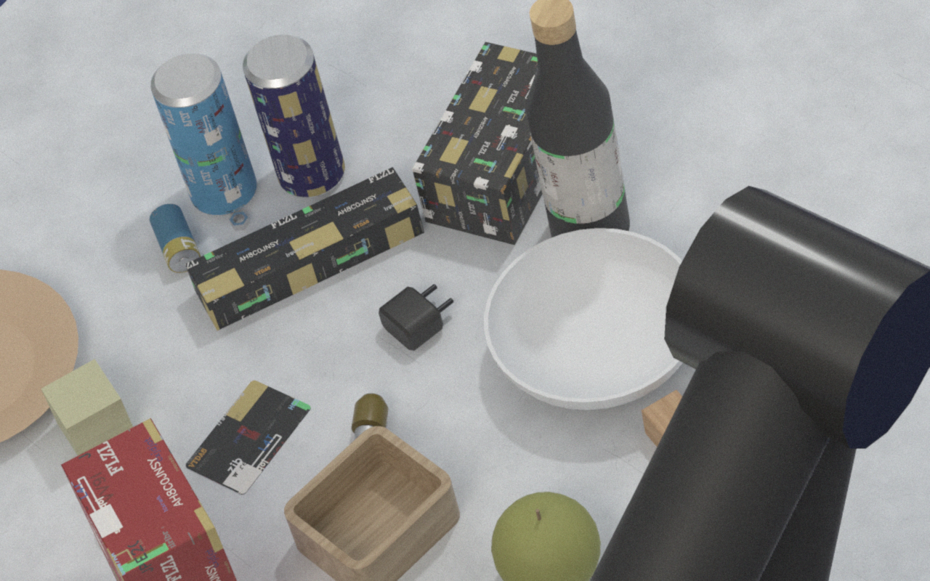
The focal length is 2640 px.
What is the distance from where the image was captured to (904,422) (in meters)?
1.818

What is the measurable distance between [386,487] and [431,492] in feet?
0.116

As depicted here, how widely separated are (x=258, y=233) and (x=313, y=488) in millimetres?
243

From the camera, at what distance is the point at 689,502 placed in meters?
1.327

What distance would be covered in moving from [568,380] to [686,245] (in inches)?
5.80

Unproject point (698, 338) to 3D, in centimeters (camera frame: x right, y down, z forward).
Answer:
(11.9, 2.5, 135.0)

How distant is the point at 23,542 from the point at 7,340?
0.600 ft

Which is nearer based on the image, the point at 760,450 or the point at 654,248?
the point at 760,450

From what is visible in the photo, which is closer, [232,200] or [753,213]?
[753,213]

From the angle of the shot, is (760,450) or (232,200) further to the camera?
(232,200)

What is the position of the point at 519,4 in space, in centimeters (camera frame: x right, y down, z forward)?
(4.4, -23.0, 211.9)

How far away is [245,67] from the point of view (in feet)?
6.356

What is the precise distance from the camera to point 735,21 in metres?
2.073

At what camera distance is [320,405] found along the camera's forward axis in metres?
1.903

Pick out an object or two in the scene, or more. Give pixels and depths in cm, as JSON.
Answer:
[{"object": "plug", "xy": [369, 413], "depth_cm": 186.1}, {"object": "battery", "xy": [174, 237], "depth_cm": 198.8}]

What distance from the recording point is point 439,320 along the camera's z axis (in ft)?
6.277

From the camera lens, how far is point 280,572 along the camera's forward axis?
1819mm

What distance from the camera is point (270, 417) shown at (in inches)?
74.87
